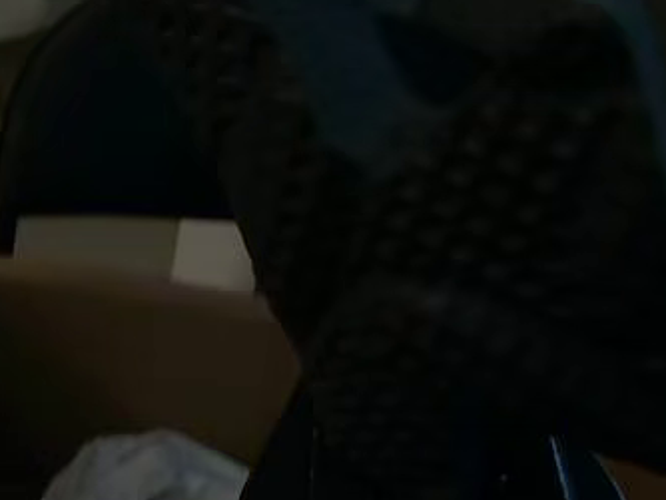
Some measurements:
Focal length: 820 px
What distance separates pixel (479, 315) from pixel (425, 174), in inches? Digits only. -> 0.4
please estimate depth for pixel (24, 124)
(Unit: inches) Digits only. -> 22.3
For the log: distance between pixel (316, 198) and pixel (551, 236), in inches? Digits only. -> 0.7
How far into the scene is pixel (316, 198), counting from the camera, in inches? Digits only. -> 2.3
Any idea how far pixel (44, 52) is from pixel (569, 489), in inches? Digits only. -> 22.4
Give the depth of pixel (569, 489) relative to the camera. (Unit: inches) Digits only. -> 2.7
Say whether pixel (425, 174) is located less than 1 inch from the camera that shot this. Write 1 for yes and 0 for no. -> 0
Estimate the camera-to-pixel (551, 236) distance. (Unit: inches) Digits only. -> 2.0
